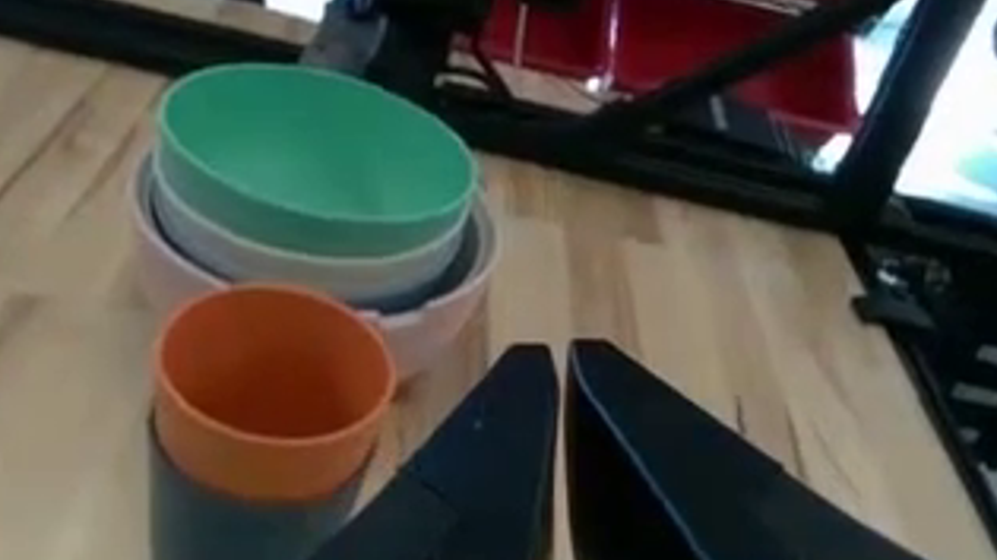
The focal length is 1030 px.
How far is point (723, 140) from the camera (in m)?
0.878
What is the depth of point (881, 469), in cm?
58.4
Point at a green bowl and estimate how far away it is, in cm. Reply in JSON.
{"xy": [314, 166], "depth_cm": 54.6}
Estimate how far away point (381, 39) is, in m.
0.749
